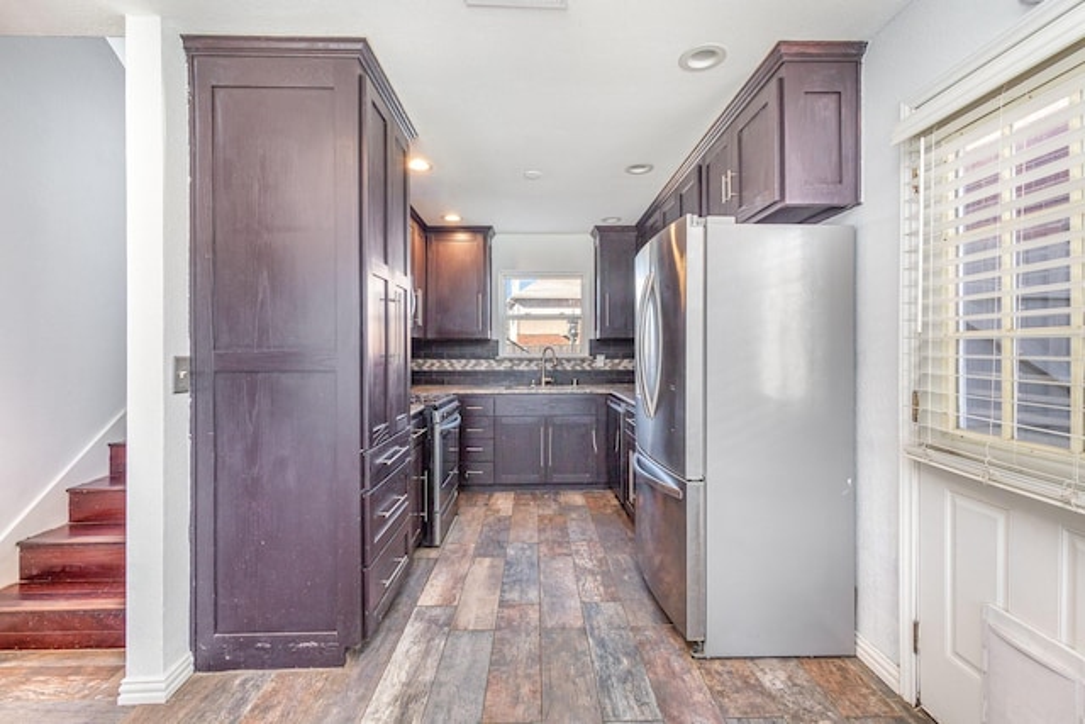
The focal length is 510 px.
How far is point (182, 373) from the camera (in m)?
1.853
